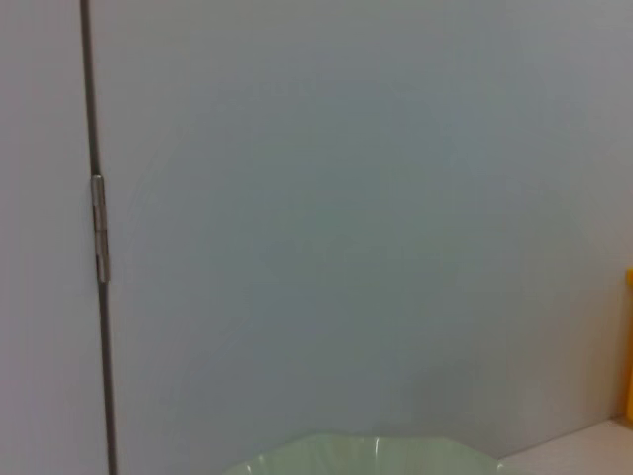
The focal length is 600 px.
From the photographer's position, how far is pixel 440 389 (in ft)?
1.217

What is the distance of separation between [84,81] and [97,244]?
0.219ft

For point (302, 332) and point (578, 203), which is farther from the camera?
point (578, 203)

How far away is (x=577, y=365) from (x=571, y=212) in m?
0.117

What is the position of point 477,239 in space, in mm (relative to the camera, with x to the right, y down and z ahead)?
(99, 0, 357)

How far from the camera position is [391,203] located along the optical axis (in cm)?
32.1

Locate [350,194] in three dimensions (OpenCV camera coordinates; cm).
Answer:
(2.1, -2.3, 30.8)

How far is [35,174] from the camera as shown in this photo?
24.0 cm

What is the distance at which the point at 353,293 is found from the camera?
32.3 centimetres

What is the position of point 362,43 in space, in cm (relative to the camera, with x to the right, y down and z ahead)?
(2.5, -9.5, 29.1)

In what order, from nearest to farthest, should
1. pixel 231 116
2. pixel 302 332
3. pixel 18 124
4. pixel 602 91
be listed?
pixel 18 124 → pixel 231 116 → pixel 302 332 → pixel 602 91

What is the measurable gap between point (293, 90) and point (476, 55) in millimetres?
111

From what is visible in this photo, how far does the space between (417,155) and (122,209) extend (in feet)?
0.510

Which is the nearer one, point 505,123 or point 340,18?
point 340,18

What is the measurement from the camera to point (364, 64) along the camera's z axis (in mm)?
294

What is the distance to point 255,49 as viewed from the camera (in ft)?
0.877

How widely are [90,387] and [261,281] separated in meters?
0.090

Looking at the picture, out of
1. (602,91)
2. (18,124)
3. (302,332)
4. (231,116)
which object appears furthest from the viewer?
(602,91)

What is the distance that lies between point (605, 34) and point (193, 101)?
0.863 ft

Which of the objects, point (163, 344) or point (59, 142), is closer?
point (59, 142)

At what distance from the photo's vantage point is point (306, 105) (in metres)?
0.285

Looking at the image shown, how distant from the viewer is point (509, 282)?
0.379 metres

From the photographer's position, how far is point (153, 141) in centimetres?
25.6
